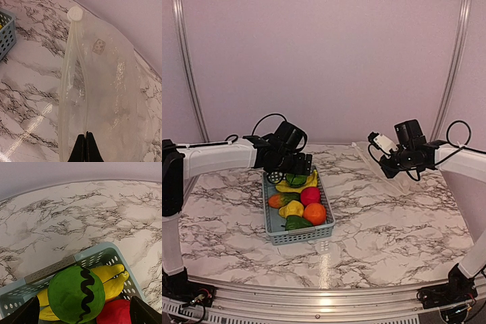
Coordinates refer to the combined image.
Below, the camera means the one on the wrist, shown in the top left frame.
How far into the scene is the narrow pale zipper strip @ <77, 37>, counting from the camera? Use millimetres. 298
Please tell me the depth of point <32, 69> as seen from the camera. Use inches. 9.9
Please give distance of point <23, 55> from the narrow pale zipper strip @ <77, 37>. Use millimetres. 147
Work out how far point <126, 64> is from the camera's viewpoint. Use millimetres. 319
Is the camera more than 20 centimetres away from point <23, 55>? yes
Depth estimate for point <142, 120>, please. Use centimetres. 29.3
